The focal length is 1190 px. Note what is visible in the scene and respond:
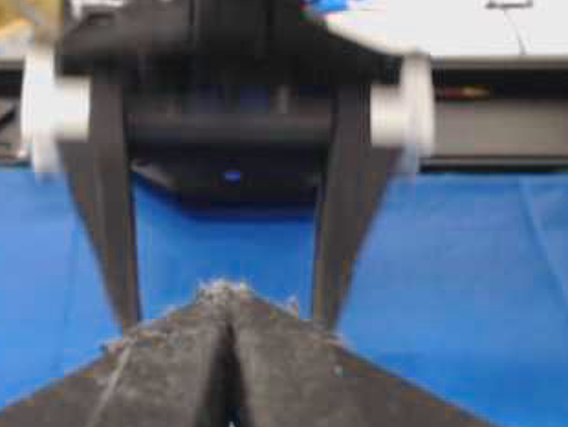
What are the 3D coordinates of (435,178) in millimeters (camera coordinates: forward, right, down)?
(804, 101, -23)

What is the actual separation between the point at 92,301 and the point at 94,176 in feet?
1.107

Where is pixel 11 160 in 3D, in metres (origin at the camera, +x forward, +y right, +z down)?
(0.821, -0.189, -0.037)

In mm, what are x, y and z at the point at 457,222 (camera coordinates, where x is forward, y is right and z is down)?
(752, 108, 6)

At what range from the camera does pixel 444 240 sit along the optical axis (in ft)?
2.398

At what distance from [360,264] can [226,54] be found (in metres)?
0.375

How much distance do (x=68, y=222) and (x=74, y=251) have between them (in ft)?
0.122

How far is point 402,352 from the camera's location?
0.629 meters

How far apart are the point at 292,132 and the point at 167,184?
0.413 metres

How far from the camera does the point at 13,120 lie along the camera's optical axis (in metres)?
0.889

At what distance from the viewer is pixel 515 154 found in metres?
0.834

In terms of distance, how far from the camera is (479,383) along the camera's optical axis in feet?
1.988

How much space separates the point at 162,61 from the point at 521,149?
54.7 centimetres

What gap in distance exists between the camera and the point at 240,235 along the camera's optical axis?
28.90 inches

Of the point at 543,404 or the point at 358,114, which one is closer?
the point at 358,114

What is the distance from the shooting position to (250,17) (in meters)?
0.344

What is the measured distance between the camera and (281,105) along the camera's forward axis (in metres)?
0.351

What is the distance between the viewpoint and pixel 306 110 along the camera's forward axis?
0.352m
